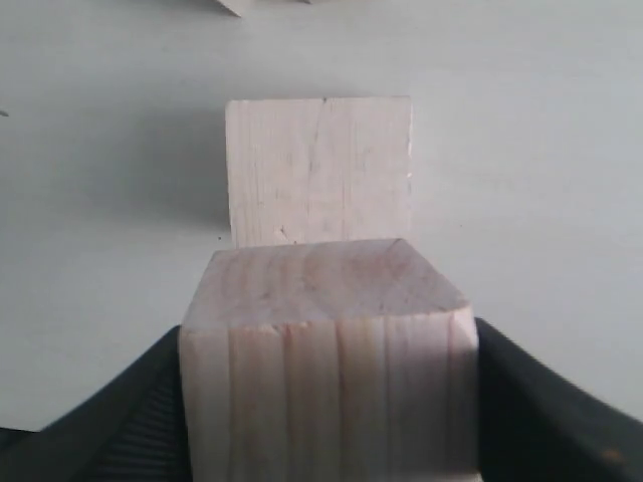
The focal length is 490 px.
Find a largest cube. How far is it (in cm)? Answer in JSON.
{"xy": [319, 169], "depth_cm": 21.1}
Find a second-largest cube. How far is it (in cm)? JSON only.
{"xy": [330, 372], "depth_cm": 9.5}
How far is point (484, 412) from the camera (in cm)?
9.7
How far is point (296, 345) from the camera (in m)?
0.094
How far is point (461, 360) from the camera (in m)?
0.097
